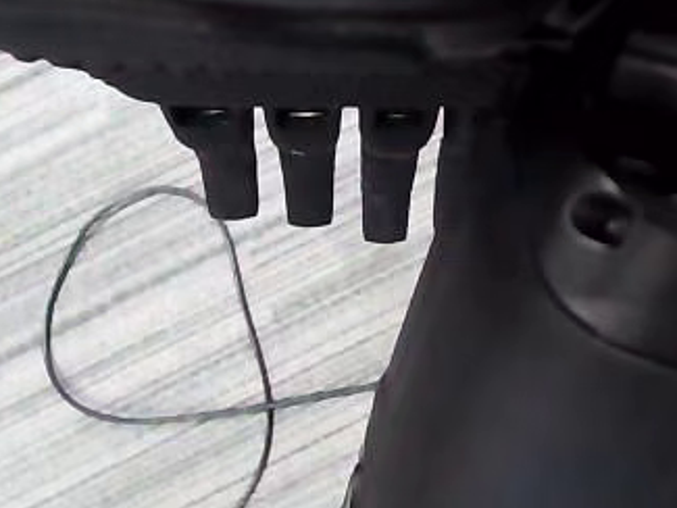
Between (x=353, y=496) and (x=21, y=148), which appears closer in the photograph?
(x=353, y=496)

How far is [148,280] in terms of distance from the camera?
701 millimetres

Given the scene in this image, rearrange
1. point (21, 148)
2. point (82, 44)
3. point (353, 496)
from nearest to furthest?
point (82, 44), point (353, 496), point (21, 148)

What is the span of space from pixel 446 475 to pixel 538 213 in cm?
3.5

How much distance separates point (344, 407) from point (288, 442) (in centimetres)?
6.5

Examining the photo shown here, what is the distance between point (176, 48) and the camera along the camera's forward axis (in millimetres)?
72

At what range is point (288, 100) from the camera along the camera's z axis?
8.4 cm

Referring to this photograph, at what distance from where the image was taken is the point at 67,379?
0.688 meters

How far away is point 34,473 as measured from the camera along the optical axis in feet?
2.198

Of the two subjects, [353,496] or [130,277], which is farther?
[130,277]

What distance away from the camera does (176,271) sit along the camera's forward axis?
27.48 inches

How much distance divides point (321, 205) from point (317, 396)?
1.678 feet

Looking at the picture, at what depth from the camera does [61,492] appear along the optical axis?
2.167 ft

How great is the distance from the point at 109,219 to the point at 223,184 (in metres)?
0.630

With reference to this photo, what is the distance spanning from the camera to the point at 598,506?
6.1 centimetres

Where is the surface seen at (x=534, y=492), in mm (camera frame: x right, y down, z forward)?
(20, 25, 65)

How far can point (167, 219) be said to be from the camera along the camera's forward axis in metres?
0.714

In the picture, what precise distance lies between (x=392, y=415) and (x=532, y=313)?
3.6 cm

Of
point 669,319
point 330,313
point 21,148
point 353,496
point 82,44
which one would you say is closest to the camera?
point 669,319

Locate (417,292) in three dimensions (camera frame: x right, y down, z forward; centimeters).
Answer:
(1.2, 0.6, 9.1)

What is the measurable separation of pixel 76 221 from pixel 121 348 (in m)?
0.160

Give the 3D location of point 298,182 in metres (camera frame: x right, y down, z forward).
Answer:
(-0.008, -0.016, 0.136)
